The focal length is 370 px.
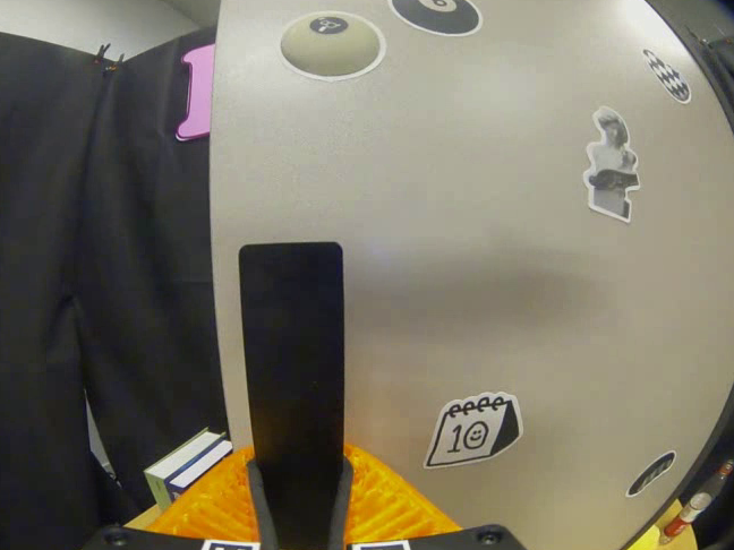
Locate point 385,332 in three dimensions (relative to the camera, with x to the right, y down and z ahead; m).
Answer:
(0.008, 0.026, 0.145)

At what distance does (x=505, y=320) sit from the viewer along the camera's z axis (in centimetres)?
15.0

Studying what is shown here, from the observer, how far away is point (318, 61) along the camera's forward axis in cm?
13.6

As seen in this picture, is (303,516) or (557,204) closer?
(303,516)

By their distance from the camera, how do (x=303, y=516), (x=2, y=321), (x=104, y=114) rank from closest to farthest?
(x=303, y=516)
(x=2, y=321)
(x=104, y=114)

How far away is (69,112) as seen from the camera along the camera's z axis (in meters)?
0.659

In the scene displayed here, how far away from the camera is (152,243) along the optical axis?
0.735 meters

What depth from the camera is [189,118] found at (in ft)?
2.363

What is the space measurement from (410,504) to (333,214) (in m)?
0.119

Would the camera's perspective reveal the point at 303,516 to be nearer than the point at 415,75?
Yes

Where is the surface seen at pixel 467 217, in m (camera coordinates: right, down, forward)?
(0.041, -0.027, 0.146)

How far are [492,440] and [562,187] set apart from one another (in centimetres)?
13.7

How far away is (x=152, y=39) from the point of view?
38.85 inches

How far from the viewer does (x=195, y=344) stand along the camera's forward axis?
0.721m

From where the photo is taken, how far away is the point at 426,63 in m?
0.140

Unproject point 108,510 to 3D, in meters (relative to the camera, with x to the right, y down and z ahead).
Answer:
(-0.690, 0.756, 0.631)

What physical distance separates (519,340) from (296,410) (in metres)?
0.100

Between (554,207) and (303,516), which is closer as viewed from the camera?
(303,516)

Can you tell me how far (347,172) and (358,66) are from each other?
5.9cm

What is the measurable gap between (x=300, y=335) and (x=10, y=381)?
35.90 inches

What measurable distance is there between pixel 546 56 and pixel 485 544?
0.744ft

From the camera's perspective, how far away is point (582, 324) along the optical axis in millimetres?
154

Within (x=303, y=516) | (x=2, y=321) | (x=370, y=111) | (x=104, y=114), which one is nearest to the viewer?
(x=303, y=516)
